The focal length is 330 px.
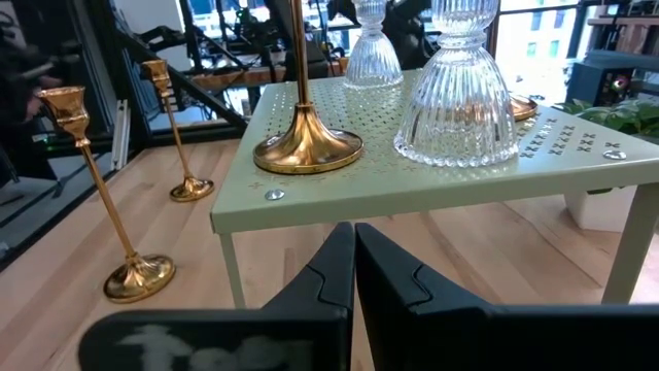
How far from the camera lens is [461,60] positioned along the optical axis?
0.551 ft

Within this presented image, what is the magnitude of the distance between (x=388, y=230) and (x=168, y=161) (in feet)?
1.54

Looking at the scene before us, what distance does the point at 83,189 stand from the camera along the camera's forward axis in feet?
1.86

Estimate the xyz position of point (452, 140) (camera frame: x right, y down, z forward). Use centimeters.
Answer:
(6.2, -2.3, 16.8)

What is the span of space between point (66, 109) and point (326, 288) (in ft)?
0.93

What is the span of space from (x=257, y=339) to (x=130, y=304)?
34.9 centimetres

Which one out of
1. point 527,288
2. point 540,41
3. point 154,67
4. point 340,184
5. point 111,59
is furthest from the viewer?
point 540,41

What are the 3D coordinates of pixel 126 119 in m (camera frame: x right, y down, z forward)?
(-0.405, -0.135, 0.663)

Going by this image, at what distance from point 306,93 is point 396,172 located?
6.9 centimetres

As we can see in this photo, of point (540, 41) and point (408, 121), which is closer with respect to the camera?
point (408, 121)

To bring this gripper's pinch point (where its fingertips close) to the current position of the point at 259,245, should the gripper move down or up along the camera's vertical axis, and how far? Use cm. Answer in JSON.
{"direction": "down", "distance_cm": 4.8}

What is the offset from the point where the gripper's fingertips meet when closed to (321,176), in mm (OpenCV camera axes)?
(-14, -24, 65)

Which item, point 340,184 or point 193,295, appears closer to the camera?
point 340,184

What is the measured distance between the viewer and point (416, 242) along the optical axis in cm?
36.3

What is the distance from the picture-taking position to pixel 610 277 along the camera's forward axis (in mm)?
202

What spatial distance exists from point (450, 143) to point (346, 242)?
0.10 m

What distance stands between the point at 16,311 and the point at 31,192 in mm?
350

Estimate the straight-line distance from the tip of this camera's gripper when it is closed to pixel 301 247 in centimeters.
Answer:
27.0

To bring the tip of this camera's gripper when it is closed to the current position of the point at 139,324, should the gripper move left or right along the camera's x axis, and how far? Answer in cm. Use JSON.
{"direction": "left", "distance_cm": 3.0}

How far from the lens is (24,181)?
0.62 metres

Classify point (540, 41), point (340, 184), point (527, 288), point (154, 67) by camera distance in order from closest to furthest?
point (340, 184) → point (527, 288) → point (154, 67) → point (540, 41)

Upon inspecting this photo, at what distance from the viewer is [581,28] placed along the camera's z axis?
3330 mm

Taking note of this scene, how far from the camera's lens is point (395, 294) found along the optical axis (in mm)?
66

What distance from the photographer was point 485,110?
0.17 m

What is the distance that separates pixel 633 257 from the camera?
0.607ft

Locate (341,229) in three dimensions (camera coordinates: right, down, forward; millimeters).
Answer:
(4, 13, 100)
